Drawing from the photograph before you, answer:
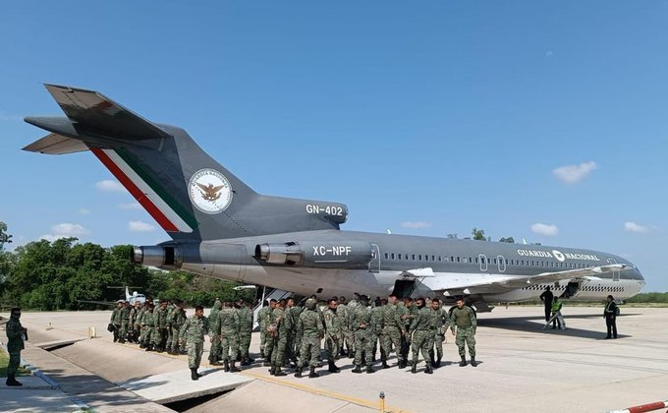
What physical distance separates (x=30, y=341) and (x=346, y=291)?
42.4 feet

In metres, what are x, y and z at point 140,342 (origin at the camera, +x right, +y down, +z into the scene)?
(-5.54, 3.90, 15.73)

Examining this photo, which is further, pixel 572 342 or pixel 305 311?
pixel 572 342

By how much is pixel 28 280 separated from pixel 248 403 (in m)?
66.3

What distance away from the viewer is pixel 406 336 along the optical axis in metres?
11.8

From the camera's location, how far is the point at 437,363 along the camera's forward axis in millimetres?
11781

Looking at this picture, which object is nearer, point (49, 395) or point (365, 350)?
point (49, 395)

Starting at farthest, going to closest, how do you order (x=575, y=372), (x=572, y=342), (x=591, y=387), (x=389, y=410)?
(x=572, y=342) > (x=575, y=372) > (x=591, y=387) > (x=389, y=410)

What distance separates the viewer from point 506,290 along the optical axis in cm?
2169

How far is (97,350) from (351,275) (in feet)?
28.2

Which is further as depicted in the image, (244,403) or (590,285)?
(590,285)

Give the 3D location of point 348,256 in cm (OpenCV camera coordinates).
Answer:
(49, 169, 1870)

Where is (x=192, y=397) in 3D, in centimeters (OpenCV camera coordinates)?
(-250, 336, 965)

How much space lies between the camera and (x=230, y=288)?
62.7 m

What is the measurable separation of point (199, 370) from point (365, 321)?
12.3 ft

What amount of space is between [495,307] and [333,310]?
3761cm

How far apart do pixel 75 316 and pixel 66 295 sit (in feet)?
69.4

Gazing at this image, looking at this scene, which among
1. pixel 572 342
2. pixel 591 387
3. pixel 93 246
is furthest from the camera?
pixel 93 246

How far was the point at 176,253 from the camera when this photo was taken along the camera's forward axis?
15.6m

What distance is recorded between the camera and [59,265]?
65.8 m

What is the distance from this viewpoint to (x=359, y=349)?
11375 mm

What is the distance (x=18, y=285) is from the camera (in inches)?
2638

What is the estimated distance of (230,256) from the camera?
54.0 feet
